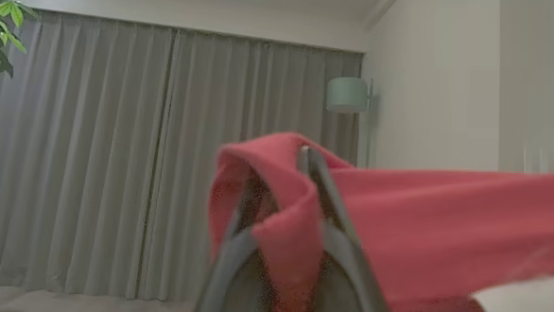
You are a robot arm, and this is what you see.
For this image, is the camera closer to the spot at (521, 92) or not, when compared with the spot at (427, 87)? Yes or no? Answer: Yes.
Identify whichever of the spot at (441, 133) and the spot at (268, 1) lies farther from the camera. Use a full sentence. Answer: Depth comparison of the spot at (441, 133) and the spot at (268, 1): the farther is the spot at (268, 1).
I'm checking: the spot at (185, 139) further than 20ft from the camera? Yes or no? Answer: No.
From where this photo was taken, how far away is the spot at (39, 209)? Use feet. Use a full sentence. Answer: Relative to the camera, the spot at (39, 209) sits at a depth of 10.9ft.
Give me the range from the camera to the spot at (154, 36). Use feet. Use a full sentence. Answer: The image puts the spot at (154, 36) at a depth of 11.6ft.
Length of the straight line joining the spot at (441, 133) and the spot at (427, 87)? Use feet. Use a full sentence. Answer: The real-world distance between the spot at (441, 133) and the spot at (427, 87) is approximately 1.1ft.
